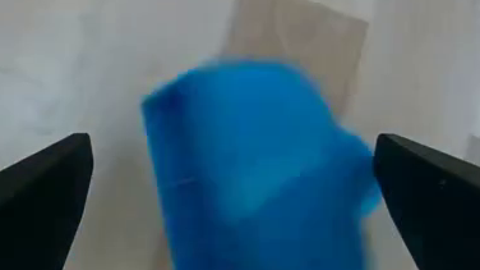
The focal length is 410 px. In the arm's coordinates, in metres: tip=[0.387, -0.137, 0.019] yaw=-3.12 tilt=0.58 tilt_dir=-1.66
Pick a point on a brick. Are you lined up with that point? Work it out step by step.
Brick: at (255, 174)
Where the gripper would land: (238, 155)
Gap right in the picture ≈ 0.003 m
Gap up in the picture ≈ -0.005 m
Picture right, in the arm's axes = (cos(yaw), sin(yaw)) = (cos(-3.12), sin(-3.12)) = (-1.000, -0.022)
Picture up, in the arm's axes = (-sin(yaw), cos(yaw)) = (0.022, -1.000)
Move = gap right × picture right + gap up × picture up = 0.003 × (-1.000, -0.022) + (-0.005) × (0.022, -1.000) = (-0.003, 0.005) m
Goal = tip + move = (0.387, -0.137) + (-0.003, 0.005) = (0.384, -0.132) m
Distance to move = √((-0.003)² + 0.005²) = 0.006 m
Lined up (within 0.02 m)? 0.006 < 0.02, so yes
